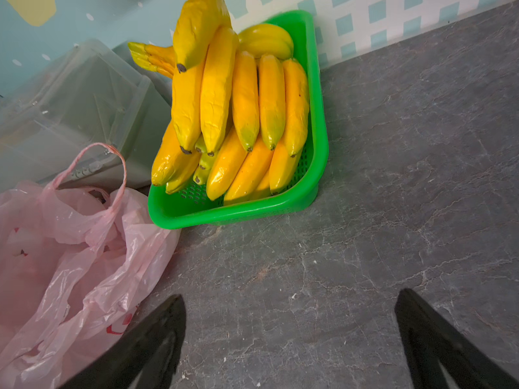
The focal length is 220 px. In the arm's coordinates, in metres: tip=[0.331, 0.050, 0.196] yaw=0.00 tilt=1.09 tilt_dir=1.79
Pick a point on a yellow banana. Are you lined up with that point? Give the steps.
Yellow banana: pixel (271, 68)
Spot straight below the gripper: (353, 332)
Error right in the image: about -0.047 m
Error up in the image: about 0.282 m
Image right, in the arm's axes = (cos(yaw), sin(yaw)) = (cos(0.00), sin(0.00)) = (1.000, 0.000)
Image up, in the arm's axes = (-sin(yaw), cos(yaw)) = (0.000, 1.000)
Move = error right * image right + error up * image up = -0.047 * (1.000, 0.000) + 0.282 * (0.000, 1.000) = (-0.047, 0.282) m
Target = tip + move = (0.331, 0.050) + (-0.047, 0.282) = (0.284, 0.332) m
Distance to move = sqrt((-0.047)^2 + 0.282^2) = 0.286 m
Lined up (within 0.02 m)? 0.286 >= 0.02, so no
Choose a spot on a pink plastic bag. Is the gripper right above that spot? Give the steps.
Pink plastic bag: pixel (76, 255)
Spot straight below the gripper: (353, 332)
Error right in the image: about -0.376 m
Error up in the image: about 0.086 m
Image right, in the arm's axes = (cos(yaw), sin(yaw)) = (cos(0.00), sin(0.00)) = (1.000, 0.000)
Image up, in the arm's axes = (-sin(yaw), cos(yaw)) = (0.000, 1.000)
Move = error right * image right + error up * image up = -0.376 * (1.000, 0.000) + 0.086 * (0.000, 1.000) = (-0.376, 0.086) m
Target = tip + move = (0.331, 0.050) + (-0.376, 0.086) = (-0.045, 0.136) m
Distance to move = sqrt((-0.376)^2 + 0.086^2) = 0.386 m
Lined up (within 0.02 m)? 0.386 >= 0.02, so no
